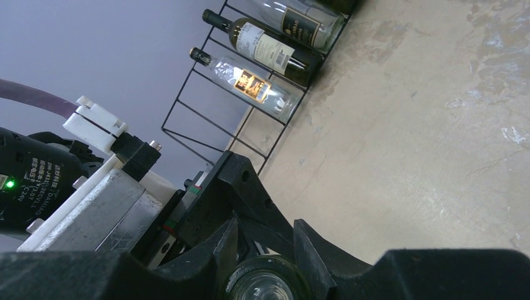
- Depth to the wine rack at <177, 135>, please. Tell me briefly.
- 824 mm from the camera.
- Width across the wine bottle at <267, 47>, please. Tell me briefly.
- The wine bottle at <267, 47>: about 71 mm.
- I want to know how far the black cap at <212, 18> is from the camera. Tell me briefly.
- 613 mm or so.
